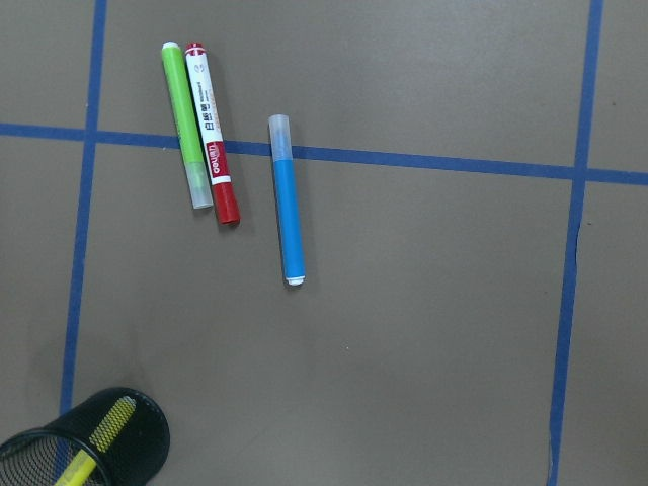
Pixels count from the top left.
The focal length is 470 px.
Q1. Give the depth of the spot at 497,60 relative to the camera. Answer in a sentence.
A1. Relative to the camera, the spot at 497,60 sits at a depth of 368 mm.

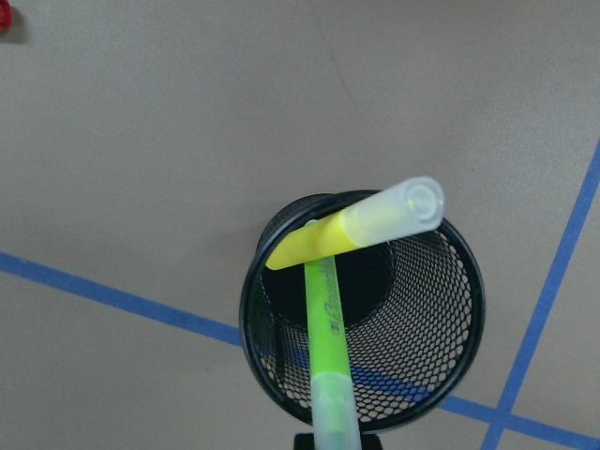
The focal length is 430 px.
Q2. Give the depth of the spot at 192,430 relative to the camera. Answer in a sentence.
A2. Relative to the camera, the spot at 192,430 sits at a depth of 254 mm.

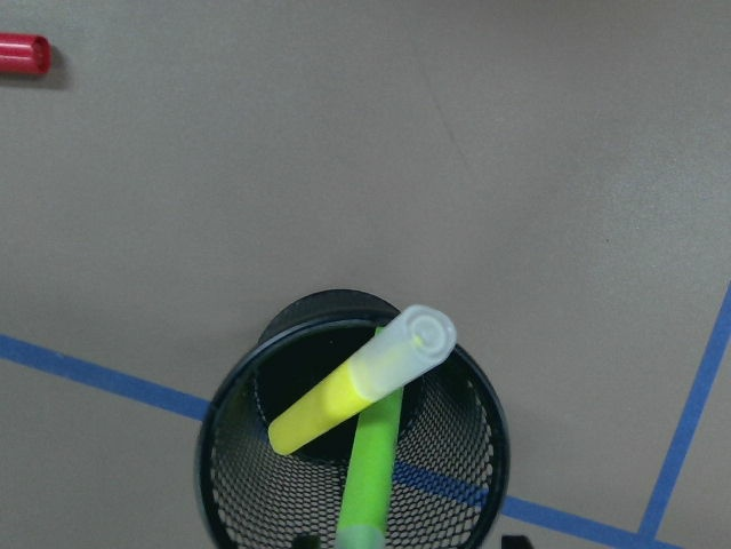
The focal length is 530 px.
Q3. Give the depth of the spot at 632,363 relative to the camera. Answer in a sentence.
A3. Relative to the camera, the spot at 632,363 sits at a depth of 258 mm.

